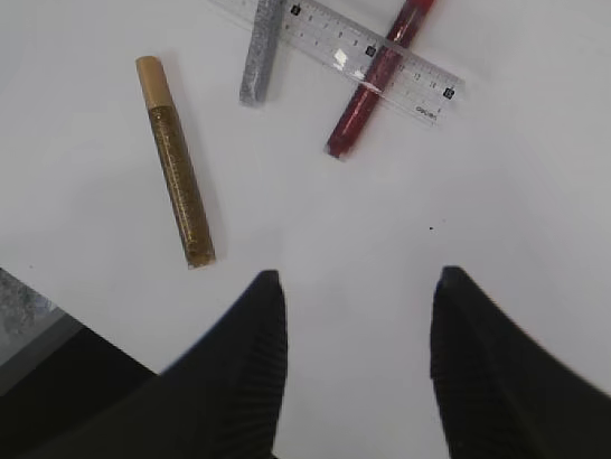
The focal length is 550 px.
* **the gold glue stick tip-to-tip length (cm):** 13
